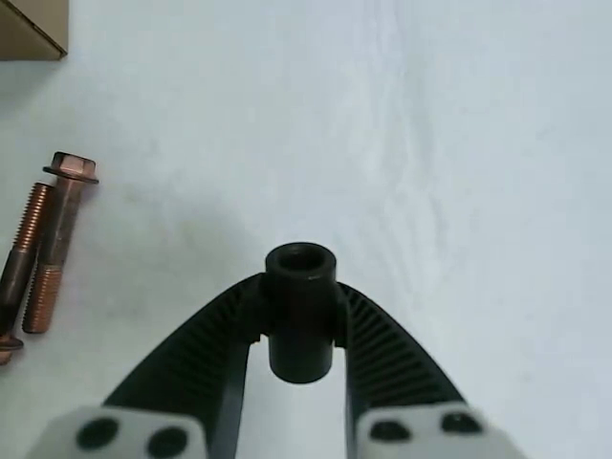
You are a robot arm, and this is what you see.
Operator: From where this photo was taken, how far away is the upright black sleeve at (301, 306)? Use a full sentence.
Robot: Looking through the camera, the upright black sleeve at (301, 306) is about 4.8 inches away.
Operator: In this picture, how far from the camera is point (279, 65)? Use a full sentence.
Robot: The camera sees point (279, 65) at a depth of 7.4 inches.
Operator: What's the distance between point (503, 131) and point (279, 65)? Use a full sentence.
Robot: Point (503, 131) and point (279, 65) are 3.9 inches apart.
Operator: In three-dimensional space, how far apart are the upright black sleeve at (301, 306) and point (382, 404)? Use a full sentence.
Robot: The distance separating the upright black sleeve at (301, 306) and point (382, 404) is roughly 1.7 inches.
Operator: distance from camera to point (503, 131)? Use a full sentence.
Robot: Along the camera's viewing axis, point (503, 131) is 7.2 inches out.
